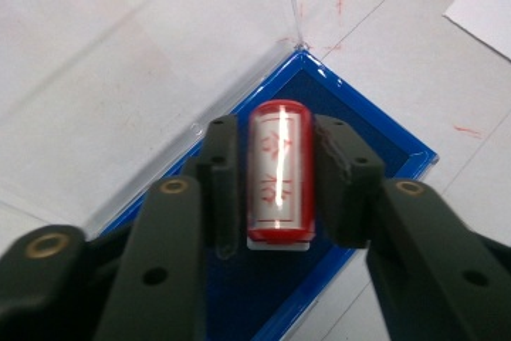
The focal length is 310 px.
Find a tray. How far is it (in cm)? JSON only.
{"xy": [379, 128], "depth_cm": 14.2}
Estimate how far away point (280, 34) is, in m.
0.175
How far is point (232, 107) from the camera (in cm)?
16.3
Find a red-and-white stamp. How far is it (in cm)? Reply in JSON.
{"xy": [280, 174], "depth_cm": 10.0}
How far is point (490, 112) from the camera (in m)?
0.160
